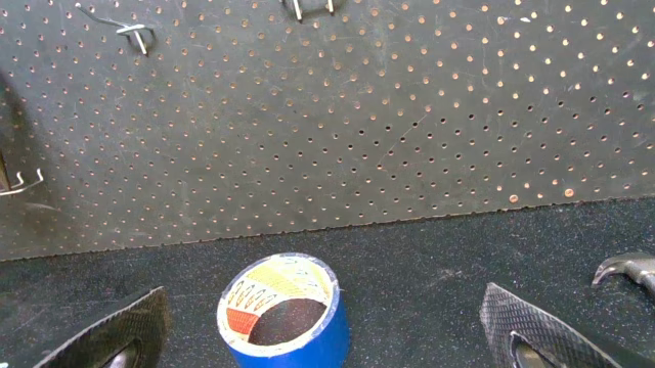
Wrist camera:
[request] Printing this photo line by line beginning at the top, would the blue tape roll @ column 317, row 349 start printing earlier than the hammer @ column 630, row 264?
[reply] no
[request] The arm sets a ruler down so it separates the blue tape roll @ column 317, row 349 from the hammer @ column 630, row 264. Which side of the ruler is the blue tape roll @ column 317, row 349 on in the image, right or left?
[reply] left
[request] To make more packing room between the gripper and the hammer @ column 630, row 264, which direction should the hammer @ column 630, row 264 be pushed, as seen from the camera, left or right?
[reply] right
